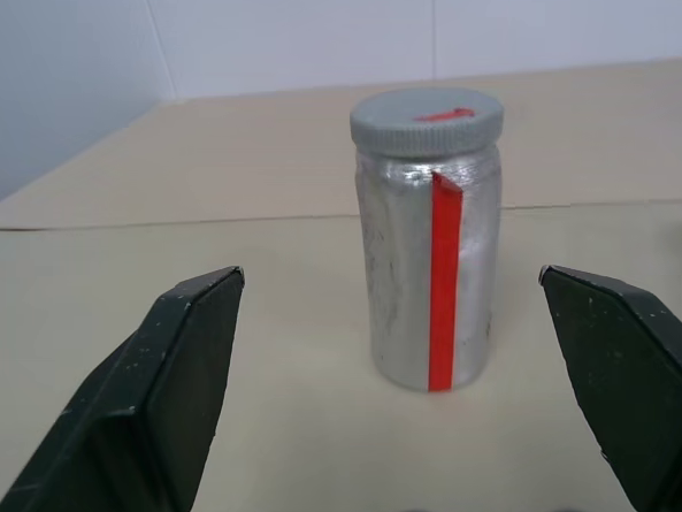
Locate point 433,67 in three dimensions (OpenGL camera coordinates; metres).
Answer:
(0.127, 0.260, -0.622)

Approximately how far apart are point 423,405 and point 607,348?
0.109 m

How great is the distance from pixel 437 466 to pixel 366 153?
108mm

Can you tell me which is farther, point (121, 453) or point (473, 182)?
point (473, 182)

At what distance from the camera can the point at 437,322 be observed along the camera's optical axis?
0.163 m

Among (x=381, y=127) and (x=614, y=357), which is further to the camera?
(x=381, y=127)

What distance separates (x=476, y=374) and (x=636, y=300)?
0.388 feet

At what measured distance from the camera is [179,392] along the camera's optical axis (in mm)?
66

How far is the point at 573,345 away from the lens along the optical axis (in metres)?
0.090

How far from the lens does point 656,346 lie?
0.215 ft

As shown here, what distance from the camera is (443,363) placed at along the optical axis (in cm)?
17.2

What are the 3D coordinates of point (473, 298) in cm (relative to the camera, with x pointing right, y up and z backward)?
(4.7, -1.5, -16.1)

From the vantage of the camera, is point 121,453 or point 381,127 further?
point 381,127

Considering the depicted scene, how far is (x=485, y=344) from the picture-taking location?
18.2cm

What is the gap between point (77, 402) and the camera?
0.061 meters

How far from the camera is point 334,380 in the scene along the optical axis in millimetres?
192

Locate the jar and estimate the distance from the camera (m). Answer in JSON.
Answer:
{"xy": [429, 268], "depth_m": 0.153}

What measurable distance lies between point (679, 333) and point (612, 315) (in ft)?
0.034
